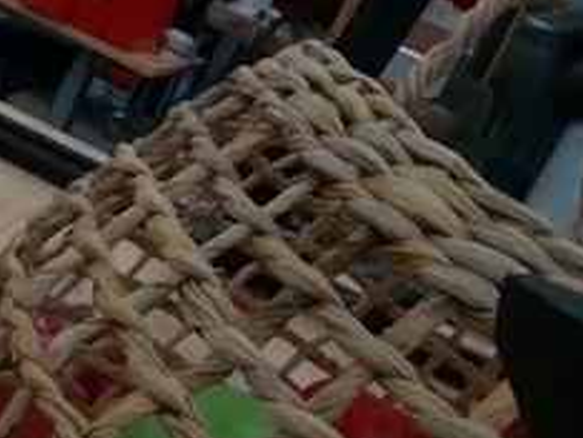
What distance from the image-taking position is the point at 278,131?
0.648 feet

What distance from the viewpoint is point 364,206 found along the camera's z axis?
18.2 centimetres

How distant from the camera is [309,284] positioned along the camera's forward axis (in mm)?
167

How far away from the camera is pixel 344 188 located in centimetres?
18.5

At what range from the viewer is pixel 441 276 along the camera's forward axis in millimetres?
173

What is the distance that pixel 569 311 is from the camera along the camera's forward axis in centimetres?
9.9

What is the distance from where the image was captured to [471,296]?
0.561 ft
